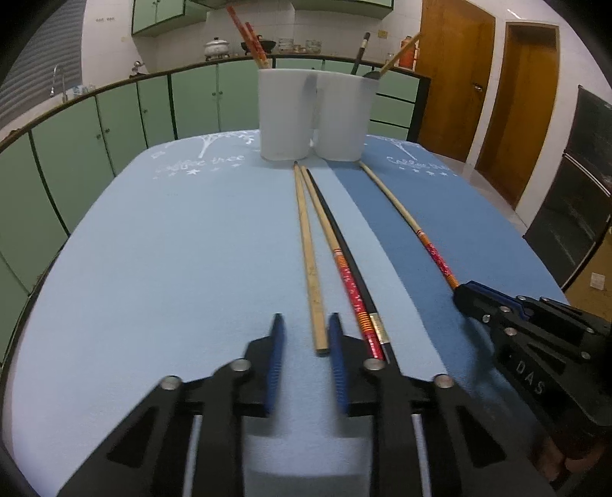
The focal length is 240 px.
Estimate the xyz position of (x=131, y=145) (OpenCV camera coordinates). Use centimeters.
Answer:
(-124.4, -81.0, 117.2)

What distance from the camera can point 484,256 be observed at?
0.609 ft

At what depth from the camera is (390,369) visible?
0.246 ft

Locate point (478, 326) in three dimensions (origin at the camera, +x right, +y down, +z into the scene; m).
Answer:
(0.124, 0.048, 0.130)

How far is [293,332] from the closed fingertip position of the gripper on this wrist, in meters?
0.010

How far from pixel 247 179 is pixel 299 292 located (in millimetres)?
161

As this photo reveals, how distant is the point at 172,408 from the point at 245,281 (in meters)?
0.101

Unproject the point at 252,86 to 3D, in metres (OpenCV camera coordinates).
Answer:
(-0.424, -1.359, 1.437)

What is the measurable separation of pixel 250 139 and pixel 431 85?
8.010 feet

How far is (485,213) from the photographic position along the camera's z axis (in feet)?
0.824

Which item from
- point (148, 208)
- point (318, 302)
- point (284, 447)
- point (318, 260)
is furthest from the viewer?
point (148, 208)

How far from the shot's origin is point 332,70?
51.74 inches

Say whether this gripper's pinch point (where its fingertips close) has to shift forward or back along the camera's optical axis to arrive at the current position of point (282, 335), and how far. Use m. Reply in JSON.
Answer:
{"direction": "back", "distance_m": 0.022}

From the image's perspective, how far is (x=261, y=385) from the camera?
0.237ft

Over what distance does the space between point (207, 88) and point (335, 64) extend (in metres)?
1.038

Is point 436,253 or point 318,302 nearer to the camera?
point 318,302

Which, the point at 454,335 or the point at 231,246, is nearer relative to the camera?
the point at 454,335

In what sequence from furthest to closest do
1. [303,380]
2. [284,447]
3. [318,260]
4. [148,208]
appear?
1. [148,208]
2. [318,260]
3. [303,380]
4. [284,447]

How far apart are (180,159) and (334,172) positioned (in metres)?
0.226

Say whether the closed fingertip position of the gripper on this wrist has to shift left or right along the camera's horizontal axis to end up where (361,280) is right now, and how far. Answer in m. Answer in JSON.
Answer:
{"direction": "right", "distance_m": 0.036}

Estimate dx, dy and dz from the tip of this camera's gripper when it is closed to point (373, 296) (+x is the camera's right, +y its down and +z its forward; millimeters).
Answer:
(44, -11, 16)

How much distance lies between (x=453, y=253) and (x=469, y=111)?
2781 millimetres

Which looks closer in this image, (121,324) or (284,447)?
(284,447)

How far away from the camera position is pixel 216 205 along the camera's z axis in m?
0.208

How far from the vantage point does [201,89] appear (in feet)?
4.676

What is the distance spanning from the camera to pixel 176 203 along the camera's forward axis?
21.0 centimetres

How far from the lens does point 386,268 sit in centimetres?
16.5
